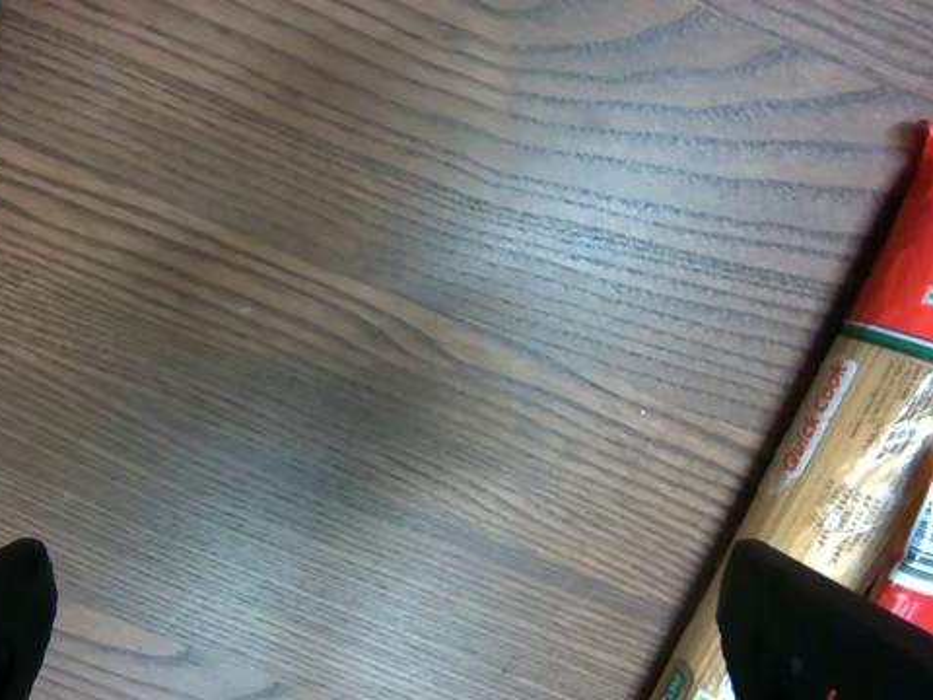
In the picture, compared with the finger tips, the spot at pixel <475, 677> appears lower.
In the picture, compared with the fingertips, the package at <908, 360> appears higher.
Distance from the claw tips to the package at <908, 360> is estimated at 20 centimetres.
